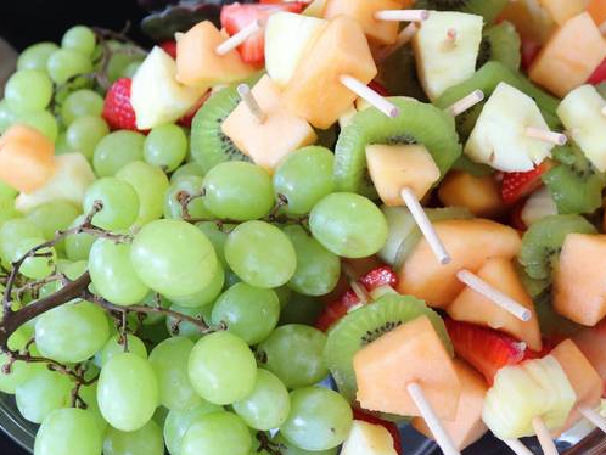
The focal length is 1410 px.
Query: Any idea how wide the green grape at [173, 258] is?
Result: 0.8 inches.
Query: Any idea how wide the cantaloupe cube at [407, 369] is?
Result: 1.2 inches.
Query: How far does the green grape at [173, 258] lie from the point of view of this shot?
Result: 15.8 inches.
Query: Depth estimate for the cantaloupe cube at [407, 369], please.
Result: 16.1 inches.
